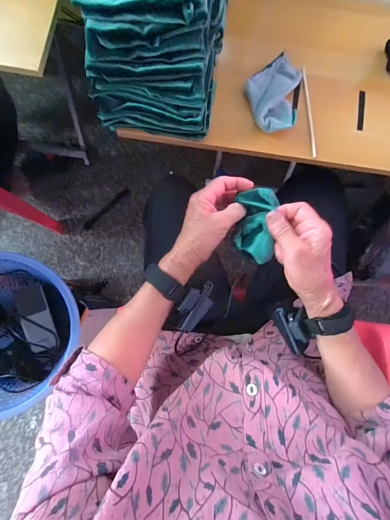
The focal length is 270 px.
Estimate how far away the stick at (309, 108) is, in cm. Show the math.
Opposite edges: (302, 68), (315, 158)
Real span: about 15.5 cm
Span in pixels = sqrt((315 - 302)^2 + (158 - 68)^2) = 91 px
Distance from the camera = focal length * real span / span in pixels = 270 * 15.5 / 91 = 46.0 cm
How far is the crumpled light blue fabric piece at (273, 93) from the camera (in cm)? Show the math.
Opposite edges: (280, 53), (280, 131)
Real span: about 12.9 cm
Span in pixels = 131 - 53 = 78 px
Distance from the camera = focal length * real span / span in pixels = 270 * 12.9 / 78 = 44.7 cm
